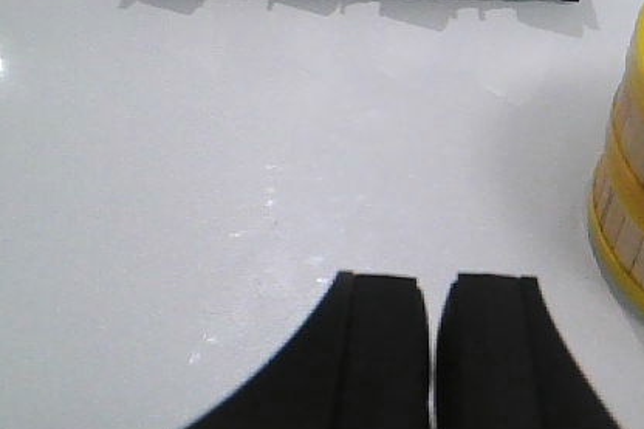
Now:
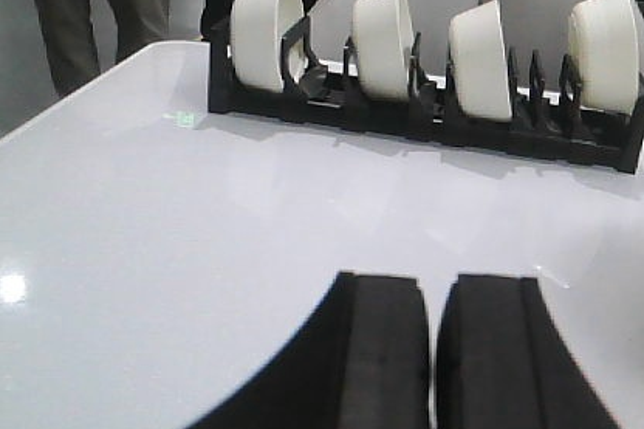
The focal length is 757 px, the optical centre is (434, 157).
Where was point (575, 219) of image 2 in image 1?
[515, 74]
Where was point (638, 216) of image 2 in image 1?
[579, 59]
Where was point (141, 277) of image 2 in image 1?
[95, 217]
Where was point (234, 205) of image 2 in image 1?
[173, 109]
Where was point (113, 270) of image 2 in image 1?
[67, 212]
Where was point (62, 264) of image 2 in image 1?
[16, 212]
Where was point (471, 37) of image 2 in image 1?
out of view
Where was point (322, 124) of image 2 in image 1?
out of view
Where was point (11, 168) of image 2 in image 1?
out of view
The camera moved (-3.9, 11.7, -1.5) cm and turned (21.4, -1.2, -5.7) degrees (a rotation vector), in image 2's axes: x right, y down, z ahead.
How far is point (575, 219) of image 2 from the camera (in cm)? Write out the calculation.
Same point in image 1: (515, 74)
Lens distortion: small
Corrected for the turn = (515, 74) rotated by (-21.4, 1.2, 5.7) degrees = (528, 371)
Shift in y = 371 - 219 = 152 px
Pixels from centre = 371 - 157 = 214 px
Depth = (focal length · move down - pixels from centre · move ahead) / shift = (757 · 11.7 - 214 · (-1.5)) / 152 = (8856.9 - (-321)) / 152 = 9177.9 / 152 = 60.4 cm
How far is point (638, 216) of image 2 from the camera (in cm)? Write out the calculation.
Same point in image 1: (579, 59)
Lens distortion: small
Corrected for the turn = (579, 59) rotated by (-21.4, 1.2, 5.7) degrees = (594, 362)
Shift in y = 362 - 216 = 146 px
Pixels from centre = 362 - 157 = 205 px
Depth = (focal length · move down - pixels from centre · move ahead) / shift = (757 · 11.7 - 205 · (-1.5)) / 146 = (8856.9 - (-307.5)) / 146 = 9164.4 / 146 = 62.8 cm
